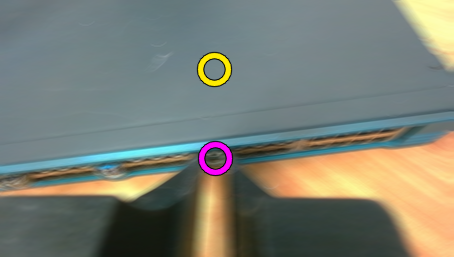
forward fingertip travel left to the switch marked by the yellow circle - 5.5 cm
